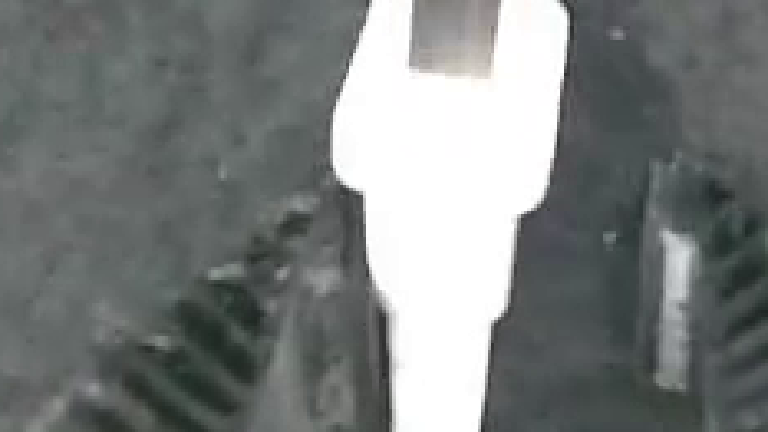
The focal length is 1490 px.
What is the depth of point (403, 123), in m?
0.10
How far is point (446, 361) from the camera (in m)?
0.11
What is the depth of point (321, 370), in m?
0.11
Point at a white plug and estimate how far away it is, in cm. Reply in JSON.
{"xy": [446, 117], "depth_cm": 10.4}
